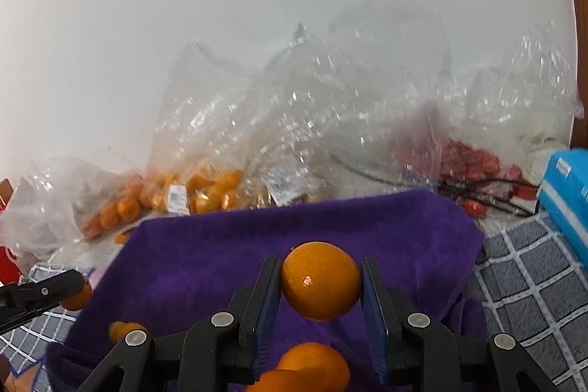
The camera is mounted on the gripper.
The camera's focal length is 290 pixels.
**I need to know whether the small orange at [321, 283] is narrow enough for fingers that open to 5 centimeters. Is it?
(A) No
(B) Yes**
B

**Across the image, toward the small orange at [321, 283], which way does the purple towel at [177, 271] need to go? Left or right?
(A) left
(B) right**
B

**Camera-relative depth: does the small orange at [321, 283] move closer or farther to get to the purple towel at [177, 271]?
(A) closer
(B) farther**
B

